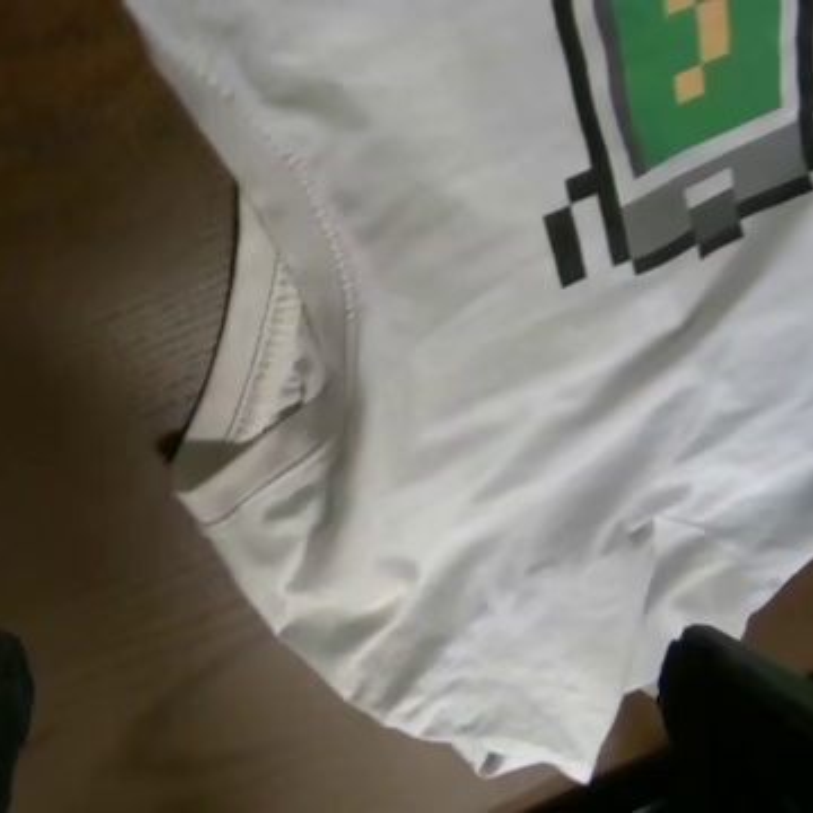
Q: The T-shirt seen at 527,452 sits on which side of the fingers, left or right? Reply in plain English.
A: Pretty sure it's right.
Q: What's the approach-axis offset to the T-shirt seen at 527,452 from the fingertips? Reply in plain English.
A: About 0.165 m along the axis.
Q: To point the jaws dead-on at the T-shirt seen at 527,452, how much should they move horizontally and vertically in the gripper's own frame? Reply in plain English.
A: The alignment correction needed for the T-shirt seen at 527,452 in the end effector's frame is 0.066 m right and 0.062 m down.
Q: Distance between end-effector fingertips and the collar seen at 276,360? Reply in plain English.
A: The fingertips are 0.144 m from the collar seen at 276,360.
